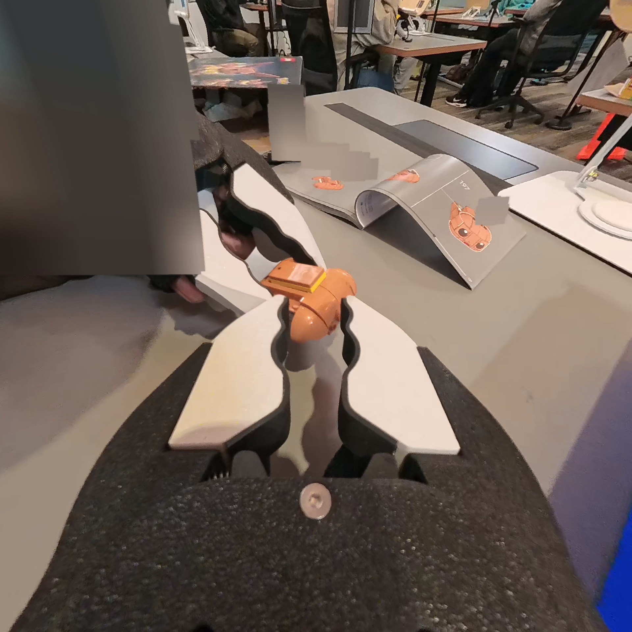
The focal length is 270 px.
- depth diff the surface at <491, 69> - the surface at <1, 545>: 272cm
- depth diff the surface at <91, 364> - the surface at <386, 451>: 14cm
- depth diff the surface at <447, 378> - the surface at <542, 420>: -9cm
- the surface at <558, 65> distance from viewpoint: 260cm
